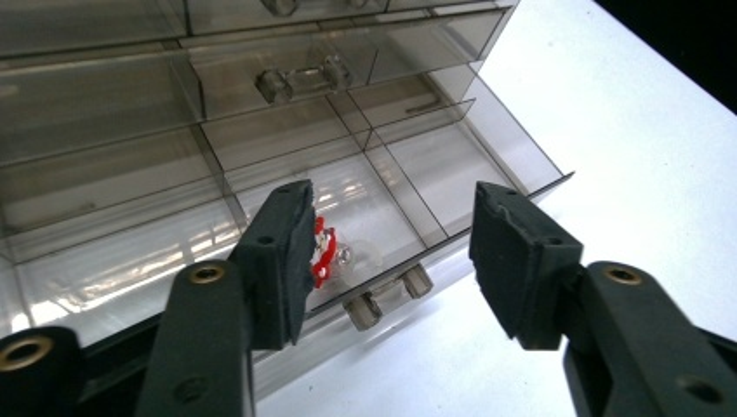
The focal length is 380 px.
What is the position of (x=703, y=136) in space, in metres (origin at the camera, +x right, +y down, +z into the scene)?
(0.271, -0.058, 0.301)

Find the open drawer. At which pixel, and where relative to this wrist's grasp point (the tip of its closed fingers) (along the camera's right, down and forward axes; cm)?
(487,146), offset (6.0, -4.3, 10.9)

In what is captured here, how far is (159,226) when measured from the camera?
145 mm

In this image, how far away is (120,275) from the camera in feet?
0.43

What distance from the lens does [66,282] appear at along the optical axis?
5.00 inches

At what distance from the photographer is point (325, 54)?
138 mm

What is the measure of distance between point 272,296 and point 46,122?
0.281ft

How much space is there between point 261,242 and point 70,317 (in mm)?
94

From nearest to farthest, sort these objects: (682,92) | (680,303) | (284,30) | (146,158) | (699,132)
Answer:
(284,30)
(146,158)
(680,303)
(699,132)
(682,92)

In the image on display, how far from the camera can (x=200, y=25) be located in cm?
10.5

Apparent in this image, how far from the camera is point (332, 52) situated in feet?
0.46

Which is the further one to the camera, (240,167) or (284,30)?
(240,167)

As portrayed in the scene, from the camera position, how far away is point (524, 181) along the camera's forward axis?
214 millimetres

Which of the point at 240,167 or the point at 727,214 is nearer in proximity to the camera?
the point at 240,167

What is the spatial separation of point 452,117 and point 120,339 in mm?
203

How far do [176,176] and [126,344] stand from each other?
0.365 ft

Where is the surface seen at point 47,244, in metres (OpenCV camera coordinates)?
(-0.112, 0.013, 0.131)

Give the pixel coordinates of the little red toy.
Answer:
(325, 252)

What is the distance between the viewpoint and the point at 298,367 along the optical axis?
0.13 meters
